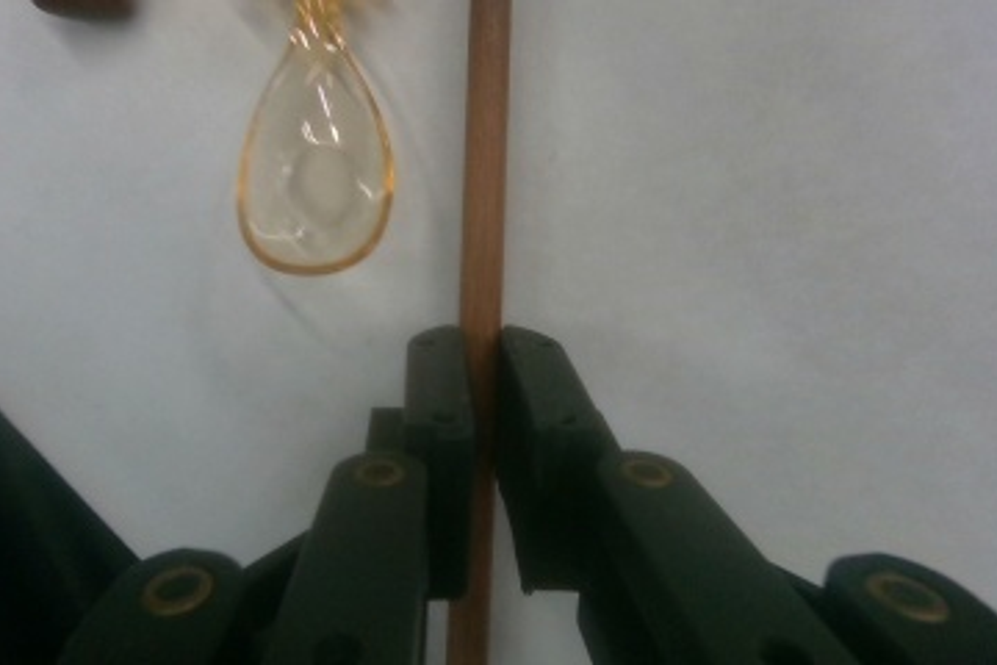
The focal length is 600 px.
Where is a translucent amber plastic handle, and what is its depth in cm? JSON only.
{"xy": [317, 159], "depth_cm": 11.4}
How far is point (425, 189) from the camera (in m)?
0.115
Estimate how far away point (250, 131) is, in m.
0.113
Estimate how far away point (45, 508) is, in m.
0.124
